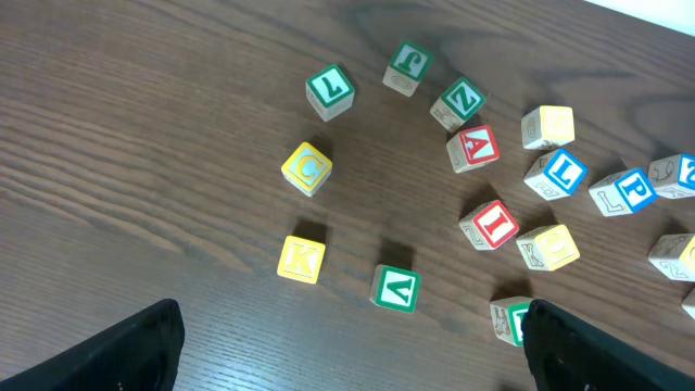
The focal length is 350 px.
- Measured side to side, is the yellow-faced cube at 302,251 larger than 43 millimetres?
= no
